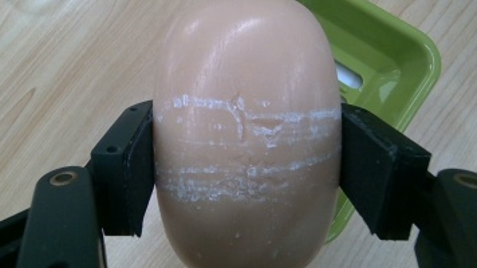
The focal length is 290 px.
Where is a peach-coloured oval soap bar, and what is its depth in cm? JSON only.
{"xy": [247, 102], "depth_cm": 7.4}
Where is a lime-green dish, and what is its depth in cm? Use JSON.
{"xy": [386, 54], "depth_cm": 16.7}
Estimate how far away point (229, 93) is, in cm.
7.5
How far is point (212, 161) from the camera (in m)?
0.075
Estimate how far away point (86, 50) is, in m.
0.201
